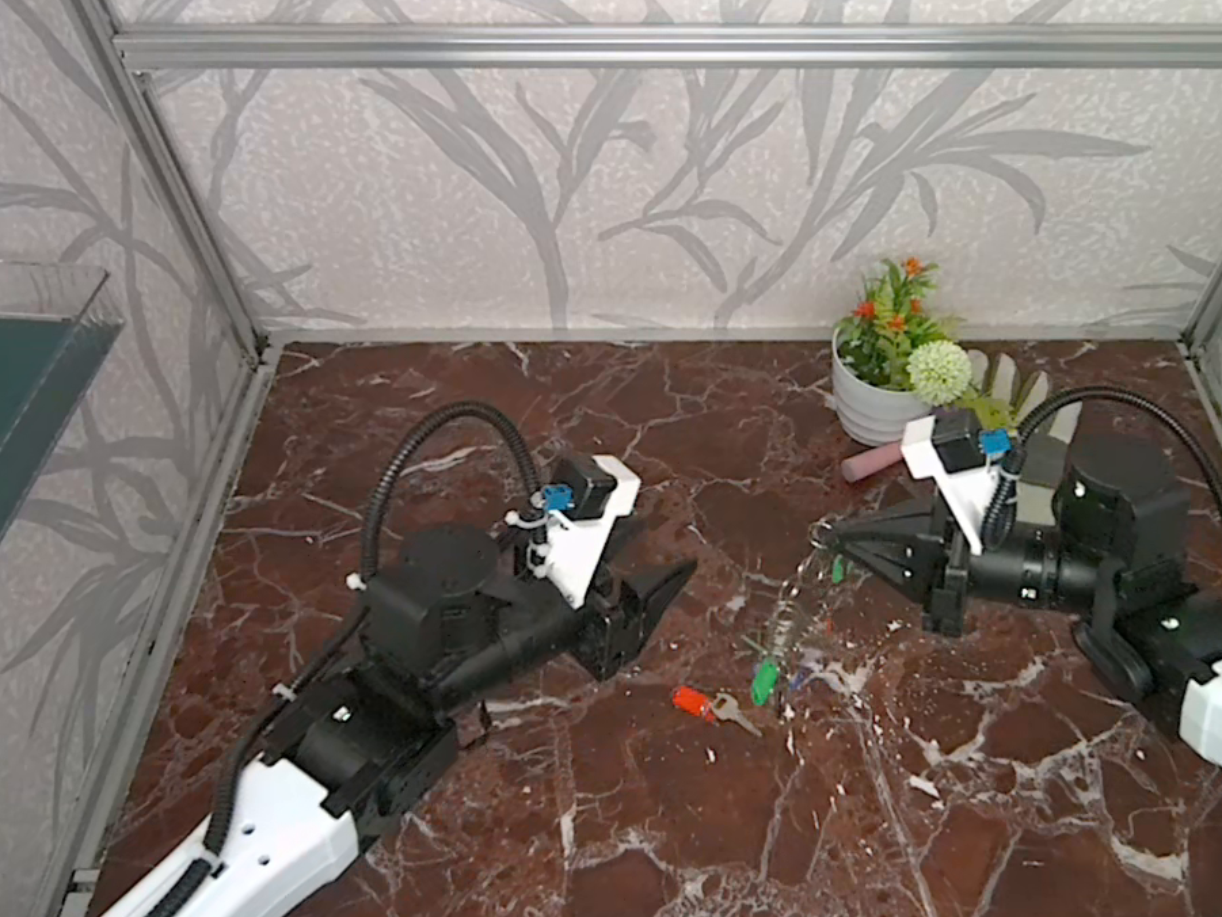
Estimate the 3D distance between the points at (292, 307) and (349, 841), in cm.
87.6
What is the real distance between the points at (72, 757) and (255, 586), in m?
0.215
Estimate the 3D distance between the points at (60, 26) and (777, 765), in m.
0.941
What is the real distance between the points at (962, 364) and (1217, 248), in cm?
44.0
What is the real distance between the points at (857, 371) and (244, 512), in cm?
68.2
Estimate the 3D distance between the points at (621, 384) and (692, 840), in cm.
53.2
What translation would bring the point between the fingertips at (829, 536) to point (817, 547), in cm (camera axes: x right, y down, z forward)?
-0.8, 0.9, 1.0
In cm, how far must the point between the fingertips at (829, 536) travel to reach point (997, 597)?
12.2
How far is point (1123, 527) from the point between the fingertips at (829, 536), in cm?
20.3
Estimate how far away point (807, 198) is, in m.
1.142
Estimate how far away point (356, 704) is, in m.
0.557
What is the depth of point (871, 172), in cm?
111.4
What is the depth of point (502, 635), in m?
0.608
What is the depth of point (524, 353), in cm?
123.5
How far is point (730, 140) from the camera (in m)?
1.083
